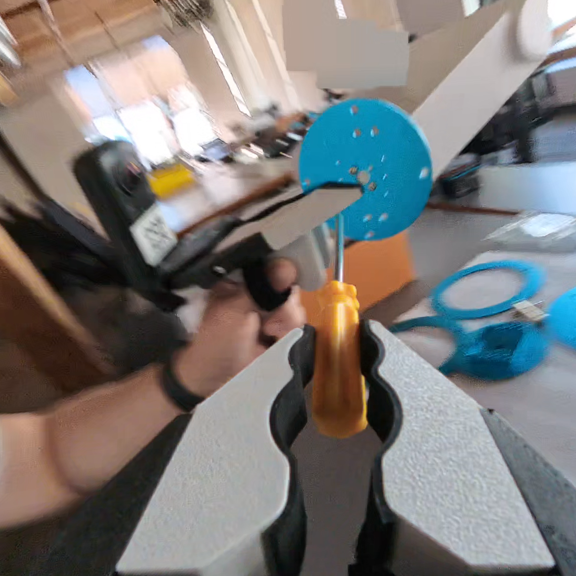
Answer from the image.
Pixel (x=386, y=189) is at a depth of 0.26 m.
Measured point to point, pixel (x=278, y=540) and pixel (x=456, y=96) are 0.58 m apart.
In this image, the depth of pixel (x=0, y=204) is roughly 3.94 m.
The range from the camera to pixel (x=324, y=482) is 0.31 m.
